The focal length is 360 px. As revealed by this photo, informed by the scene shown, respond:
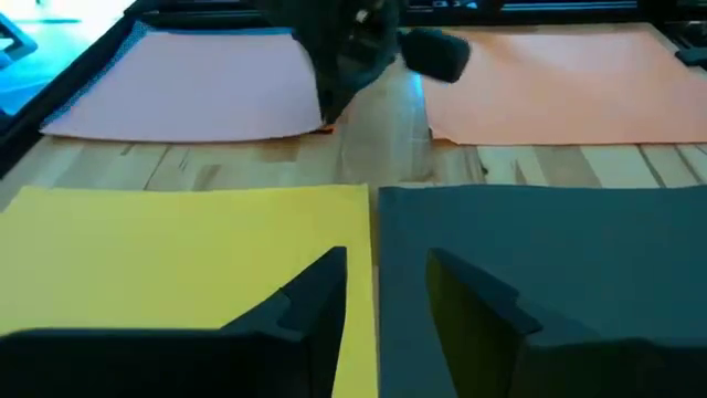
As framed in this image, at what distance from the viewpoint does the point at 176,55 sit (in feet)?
1.528

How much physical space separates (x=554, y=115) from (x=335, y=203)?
242mm

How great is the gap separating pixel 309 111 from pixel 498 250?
0.233 metres

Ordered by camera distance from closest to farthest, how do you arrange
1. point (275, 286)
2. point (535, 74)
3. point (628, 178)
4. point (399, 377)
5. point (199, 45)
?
point (399, 377) < point (275, 286) < point (628, 178) < point (535, 74) < point (199, 45)

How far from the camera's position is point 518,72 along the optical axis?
41.1 centimetres

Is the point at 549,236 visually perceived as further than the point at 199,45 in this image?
No

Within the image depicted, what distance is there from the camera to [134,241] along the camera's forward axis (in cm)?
27.4

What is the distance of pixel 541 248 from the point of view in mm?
255

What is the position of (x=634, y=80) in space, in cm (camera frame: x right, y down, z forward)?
(30.8, -13.6, 39.2)

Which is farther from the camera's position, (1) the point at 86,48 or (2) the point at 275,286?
(1) the point at 86,48

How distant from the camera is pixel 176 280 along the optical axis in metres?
0.250

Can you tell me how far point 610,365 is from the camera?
0.131ft

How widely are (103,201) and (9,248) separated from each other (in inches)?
2.75

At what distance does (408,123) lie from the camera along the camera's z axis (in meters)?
0.357

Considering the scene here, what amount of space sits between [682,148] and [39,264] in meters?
0.542

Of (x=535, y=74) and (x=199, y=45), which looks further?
(x=199, y=45)

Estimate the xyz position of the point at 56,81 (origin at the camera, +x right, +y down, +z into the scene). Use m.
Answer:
(-0.343, -0.139, 0.404)

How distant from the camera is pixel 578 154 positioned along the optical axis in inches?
12.60

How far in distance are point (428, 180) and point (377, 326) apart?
0.446 feet

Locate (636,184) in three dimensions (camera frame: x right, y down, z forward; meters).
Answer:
(0.233, -0.015, 0.293)

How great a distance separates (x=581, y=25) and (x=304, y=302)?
57.9 cm

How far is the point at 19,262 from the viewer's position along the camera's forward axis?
26.5 cm

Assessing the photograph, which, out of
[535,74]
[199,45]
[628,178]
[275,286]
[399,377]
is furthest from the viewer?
[199,45]
